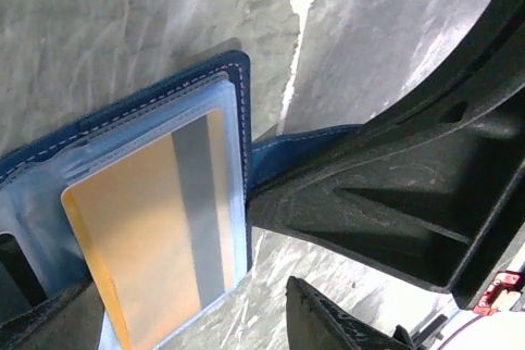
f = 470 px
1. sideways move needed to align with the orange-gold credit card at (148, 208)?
1.4 centimeters to the left.
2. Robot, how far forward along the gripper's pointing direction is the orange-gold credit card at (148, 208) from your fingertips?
1.5 centimeters.
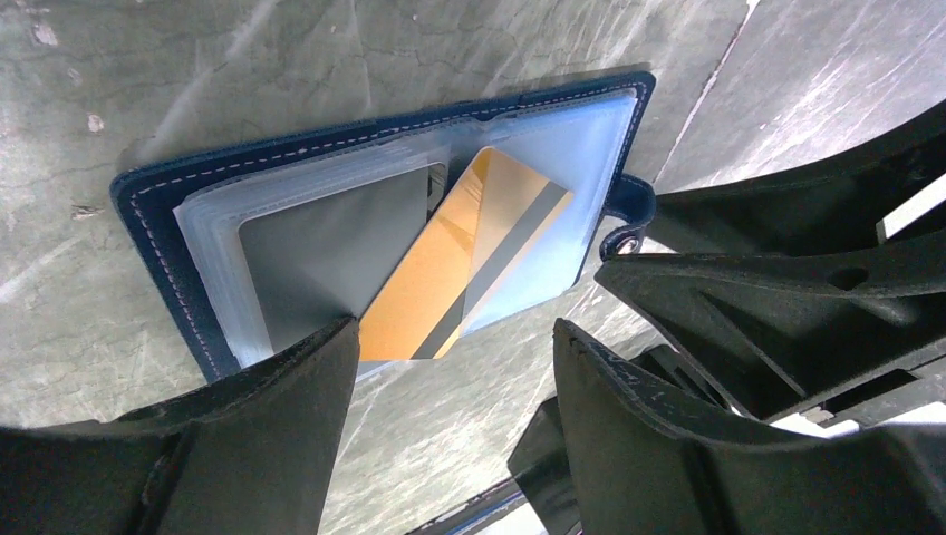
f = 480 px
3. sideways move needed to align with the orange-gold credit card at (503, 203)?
1.6 centimeters to the right.
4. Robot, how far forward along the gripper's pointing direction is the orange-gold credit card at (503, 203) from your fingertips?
3.2 centimeters.
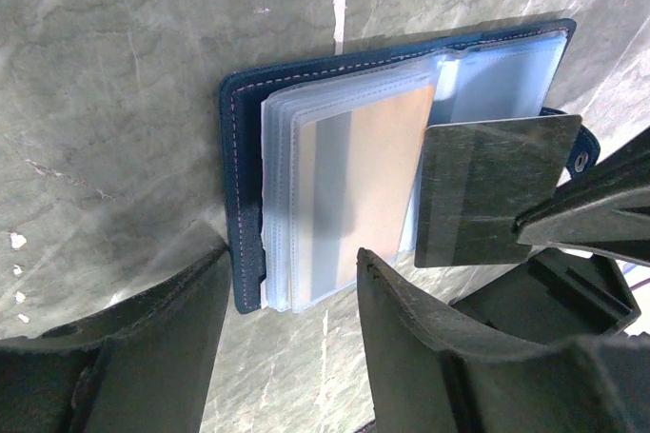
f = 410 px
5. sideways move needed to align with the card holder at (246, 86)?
1.0 centimeters to the left.
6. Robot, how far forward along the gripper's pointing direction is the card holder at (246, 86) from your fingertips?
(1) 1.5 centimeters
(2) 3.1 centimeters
(1) 1.5 centimeters
